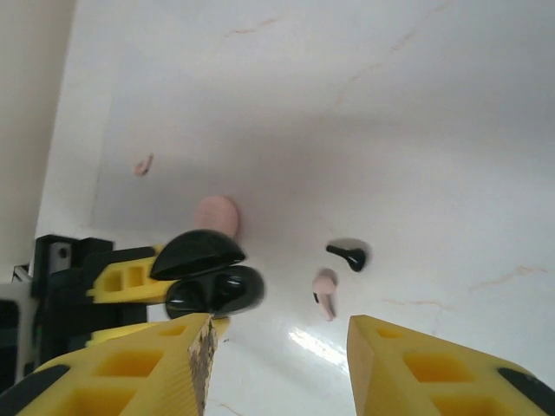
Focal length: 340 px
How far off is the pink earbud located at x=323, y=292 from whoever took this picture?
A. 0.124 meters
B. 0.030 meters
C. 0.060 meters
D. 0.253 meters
D. 0.253 meters
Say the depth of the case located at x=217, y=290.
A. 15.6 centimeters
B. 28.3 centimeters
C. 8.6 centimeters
A. 15.6 centimeters
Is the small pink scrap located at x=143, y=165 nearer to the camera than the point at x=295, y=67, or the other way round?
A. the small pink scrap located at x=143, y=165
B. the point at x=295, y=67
B. the point at x=295, y=67
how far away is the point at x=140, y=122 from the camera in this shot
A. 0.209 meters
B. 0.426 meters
B. 0.426 meters
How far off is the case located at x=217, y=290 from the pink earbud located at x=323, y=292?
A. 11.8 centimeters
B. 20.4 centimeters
A. 11.8 centimeters
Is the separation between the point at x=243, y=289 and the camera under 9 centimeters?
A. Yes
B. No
B. No
